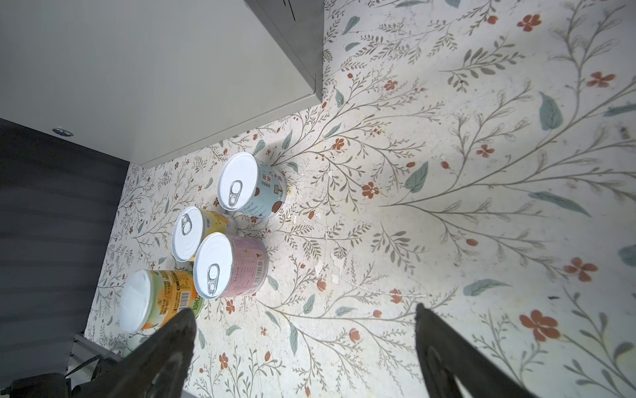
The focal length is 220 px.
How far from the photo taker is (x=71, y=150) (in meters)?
0.619

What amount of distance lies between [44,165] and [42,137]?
0.070 metres

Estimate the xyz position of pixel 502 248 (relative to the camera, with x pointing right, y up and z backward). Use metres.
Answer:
(0.160, -0.041, -0.182)

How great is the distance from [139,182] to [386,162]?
65.6 cm

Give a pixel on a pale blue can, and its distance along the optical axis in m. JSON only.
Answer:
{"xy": [252, 186], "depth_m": 0.273}

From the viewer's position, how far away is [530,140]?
18.9 centimetres

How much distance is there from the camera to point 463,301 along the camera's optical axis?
18.6 cm

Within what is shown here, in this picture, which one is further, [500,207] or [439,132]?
[439,132]

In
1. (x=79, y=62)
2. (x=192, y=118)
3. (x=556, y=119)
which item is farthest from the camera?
(x=192, y=118)

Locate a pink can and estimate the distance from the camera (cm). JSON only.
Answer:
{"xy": [230, 265], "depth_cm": 25.7}

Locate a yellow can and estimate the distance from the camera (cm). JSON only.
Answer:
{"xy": [198, 232], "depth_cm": 31.1}

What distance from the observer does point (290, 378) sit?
9.80 inches

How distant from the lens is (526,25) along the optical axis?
212mm

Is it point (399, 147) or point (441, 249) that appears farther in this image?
point (399, 147)

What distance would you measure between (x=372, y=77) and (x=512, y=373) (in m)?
0.301

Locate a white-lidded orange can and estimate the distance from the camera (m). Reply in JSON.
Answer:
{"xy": [151, 305], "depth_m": 0.294}

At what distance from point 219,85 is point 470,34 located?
0.987 ft

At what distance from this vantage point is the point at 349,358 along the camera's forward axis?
0.728 ft

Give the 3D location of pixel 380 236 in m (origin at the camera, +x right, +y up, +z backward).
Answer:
(0.078, -0.042, -0.236)

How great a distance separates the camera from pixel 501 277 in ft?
0.581

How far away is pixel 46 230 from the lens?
562 mm
